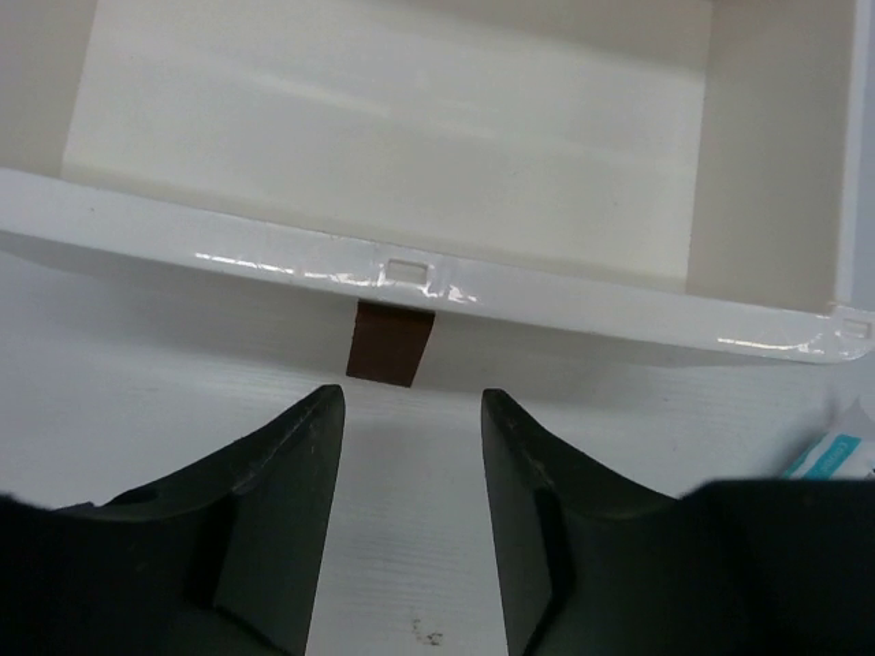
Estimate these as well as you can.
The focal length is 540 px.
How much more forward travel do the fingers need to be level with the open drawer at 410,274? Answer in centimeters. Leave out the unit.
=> 0.9
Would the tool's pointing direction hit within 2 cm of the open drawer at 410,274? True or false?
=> False.
